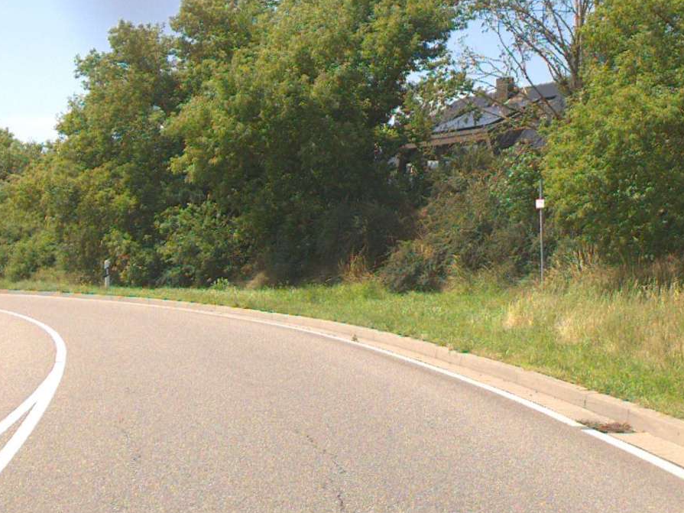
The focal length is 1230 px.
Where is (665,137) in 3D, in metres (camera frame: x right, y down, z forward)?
(6.94, -2.43, 26.32)

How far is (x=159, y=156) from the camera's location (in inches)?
1814

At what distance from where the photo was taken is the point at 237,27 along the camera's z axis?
40967mm

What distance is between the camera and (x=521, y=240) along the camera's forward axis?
1173 inches

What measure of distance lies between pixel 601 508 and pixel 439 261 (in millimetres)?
25720

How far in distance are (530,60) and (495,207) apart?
3.75m

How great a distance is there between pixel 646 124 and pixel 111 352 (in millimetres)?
13174

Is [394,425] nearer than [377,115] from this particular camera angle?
Yes

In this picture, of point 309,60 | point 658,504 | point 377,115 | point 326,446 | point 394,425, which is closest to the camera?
point 658,504

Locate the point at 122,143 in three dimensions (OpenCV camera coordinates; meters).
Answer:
(-8.41, -4.14, 47.40)

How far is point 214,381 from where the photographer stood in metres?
12.9

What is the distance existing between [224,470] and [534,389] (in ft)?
16.6

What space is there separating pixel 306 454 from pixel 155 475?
1183 mm

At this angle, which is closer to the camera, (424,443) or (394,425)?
(424,443)

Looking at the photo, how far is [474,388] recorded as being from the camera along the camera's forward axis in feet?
40.4

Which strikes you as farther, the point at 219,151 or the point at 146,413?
the point at 219,151

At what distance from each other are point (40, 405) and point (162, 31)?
37738 millimetres

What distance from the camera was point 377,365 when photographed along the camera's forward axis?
14.9 meters

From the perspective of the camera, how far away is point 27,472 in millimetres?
7935

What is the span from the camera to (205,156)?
41.4 meters

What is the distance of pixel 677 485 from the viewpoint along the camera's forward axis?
7.45 meters

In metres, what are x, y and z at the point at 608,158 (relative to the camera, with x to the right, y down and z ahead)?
(5.40, -1.89, 24.86)

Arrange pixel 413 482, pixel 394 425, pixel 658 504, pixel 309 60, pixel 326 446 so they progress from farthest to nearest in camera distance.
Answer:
1. pixel 309 60
2. pixel 394 425
3. pixel 326 446
4. pixel 413 482
5. pixel 658 504
